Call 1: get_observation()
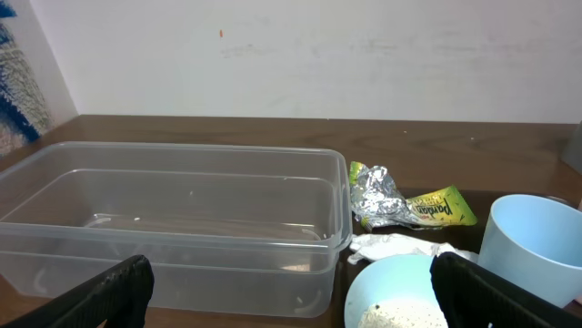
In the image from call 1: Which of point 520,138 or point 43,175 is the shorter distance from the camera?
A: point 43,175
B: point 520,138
A

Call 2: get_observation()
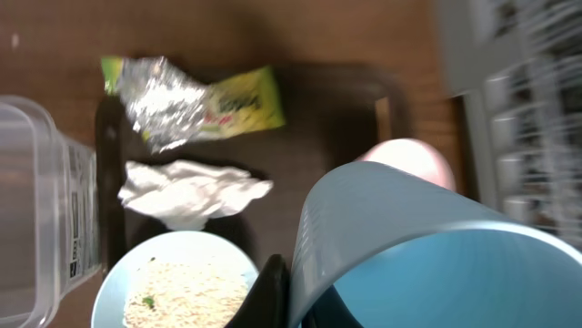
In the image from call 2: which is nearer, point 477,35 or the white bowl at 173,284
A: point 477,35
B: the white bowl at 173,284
B

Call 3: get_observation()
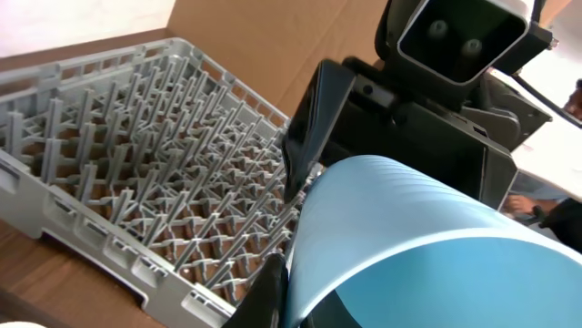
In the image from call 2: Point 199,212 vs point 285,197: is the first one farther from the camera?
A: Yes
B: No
B

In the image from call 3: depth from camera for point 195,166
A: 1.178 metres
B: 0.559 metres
B

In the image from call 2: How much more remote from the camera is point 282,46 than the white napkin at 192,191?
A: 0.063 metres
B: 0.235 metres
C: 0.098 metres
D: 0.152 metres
A

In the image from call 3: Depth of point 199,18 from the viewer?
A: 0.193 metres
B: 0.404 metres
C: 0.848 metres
C

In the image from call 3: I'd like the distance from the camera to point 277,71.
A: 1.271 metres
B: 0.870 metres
B

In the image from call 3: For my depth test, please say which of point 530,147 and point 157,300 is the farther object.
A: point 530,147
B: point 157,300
B

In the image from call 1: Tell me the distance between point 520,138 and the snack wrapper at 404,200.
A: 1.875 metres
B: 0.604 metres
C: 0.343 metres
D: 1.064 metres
C

